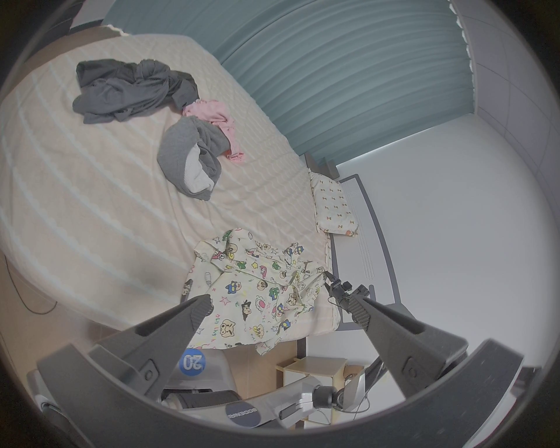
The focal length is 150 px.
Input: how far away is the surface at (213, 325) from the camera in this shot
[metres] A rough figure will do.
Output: The surface at (213, 325) sits 0.30 m from the camera.
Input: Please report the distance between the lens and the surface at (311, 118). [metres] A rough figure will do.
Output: The camera is separated from the surface at (311, 118) by 1.35 m.
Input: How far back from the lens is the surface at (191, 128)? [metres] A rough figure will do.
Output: Along the camera's viewing axis, the surface at (191, 128) is 0.33 m out.
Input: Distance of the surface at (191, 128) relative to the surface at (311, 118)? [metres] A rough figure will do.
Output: The surface at (311, 118) and the surface at (191, 128) sit about 1.43 m from each other.
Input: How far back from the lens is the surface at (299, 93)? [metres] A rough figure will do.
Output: The surface at (299, 93) sits 1.14 m from the camera.
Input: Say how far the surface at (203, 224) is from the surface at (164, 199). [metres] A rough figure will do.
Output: A string stretched from the surface at (203, 224) to the surface at (164, 199) would measure 0.12 m.
